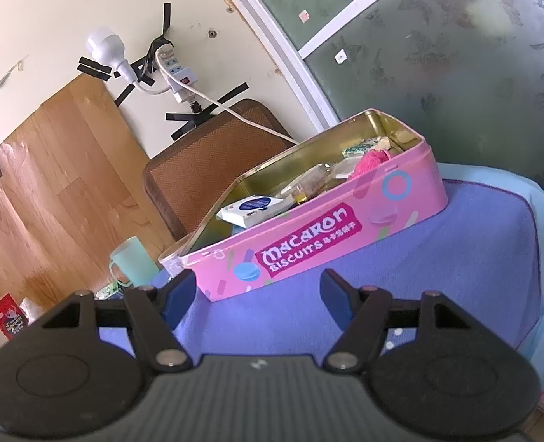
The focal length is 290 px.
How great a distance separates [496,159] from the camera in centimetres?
30.6

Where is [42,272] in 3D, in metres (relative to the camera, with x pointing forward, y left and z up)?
(0.605, 0.625, -0.152)

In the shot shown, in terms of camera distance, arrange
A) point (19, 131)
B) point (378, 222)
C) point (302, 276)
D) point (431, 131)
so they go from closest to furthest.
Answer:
1. point (378, 222)
2. point (302, 276)
3. point (431, 131)
4. point (19, 131)

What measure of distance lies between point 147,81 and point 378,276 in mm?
665

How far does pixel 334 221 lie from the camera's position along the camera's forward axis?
0.846ft

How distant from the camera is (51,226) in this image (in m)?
0.593

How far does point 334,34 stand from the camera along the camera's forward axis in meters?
0.441

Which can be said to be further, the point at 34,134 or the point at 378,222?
the point at 34,134

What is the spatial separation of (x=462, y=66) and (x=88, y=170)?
30.11 inches

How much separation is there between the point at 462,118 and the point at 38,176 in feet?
2.937

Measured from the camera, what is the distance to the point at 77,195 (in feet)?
1.969

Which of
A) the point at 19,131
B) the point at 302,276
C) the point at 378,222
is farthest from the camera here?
the point at 19,131

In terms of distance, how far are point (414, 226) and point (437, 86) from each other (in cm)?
23.4

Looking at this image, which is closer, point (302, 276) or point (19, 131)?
point (302, 276)

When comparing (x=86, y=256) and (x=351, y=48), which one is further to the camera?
(x=86, y=256)

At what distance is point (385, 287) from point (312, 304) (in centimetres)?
6.5

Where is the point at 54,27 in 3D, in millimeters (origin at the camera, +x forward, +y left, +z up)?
(490, 593, 528)

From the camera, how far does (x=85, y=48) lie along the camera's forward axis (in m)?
0.536

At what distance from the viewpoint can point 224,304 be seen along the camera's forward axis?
0.316 meters

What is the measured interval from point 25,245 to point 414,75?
95.4cm

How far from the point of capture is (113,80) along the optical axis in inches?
22.74

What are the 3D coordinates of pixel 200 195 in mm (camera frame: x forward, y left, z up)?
(649, 164, 58)

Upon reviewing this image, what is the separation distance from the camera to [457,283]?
17.1 cm
